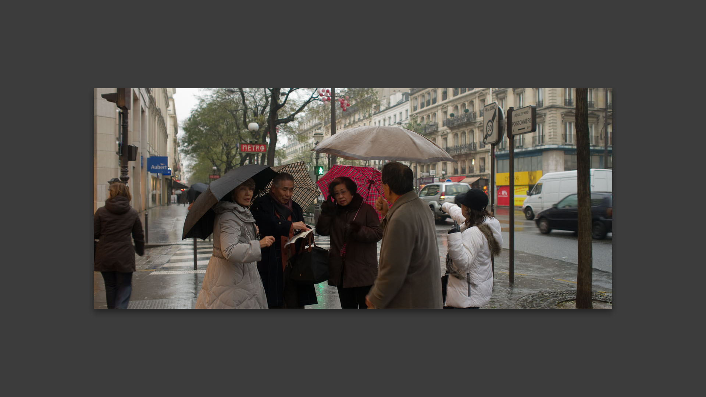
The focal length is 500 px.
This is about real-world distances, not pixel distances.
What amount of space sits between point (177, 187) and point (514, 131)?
6760 cm

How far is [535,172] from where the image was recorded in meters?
27.0

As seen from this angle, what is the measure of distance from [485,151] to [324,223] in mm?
26304

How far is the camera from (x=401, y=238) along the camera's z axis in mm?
2984

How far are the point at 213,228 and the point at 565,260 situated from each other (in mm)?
8315

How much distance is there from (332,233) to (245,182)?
895 mm

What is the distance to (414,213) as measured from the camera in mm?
3039

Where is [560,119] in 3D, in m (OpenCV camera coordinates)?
(4.08, -1.55, 9.71)

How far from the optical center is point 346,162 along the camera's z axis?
22.1 metres

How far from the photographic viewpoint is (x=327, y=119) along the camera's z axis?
776 inches

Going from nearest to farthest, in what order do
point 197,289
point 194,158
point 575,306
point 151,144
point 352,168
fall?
point 352,168
point 575,306
point 197,289
point 151,144
point 194,158

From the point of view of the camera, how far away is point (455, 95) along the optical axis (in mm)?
8320

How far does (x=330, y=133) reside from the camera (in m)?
17.5

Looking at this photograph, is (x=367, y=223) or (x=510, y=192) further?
(x=510, y=192)

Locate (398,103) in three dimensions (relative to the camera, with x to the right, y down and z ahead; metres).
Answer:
(2.19, -4.56, 23.67)

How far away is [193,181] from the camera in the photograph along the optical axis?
72188mm

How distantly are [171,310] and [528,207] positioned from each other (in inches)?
817

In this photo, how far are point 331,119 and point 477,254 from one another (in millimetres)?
12332

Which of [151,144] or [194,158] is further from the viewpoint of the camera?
[194,158]

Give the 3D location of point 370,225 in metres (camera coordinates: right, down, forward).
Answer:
(0.15, 0.22, 4.17)

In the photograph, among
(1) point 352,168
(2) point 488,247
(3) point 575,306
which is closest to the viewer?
(2) point 488,247

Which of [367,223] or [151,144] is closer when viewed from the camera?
[367,223]

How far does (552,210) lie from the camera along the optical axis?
48.6 ft
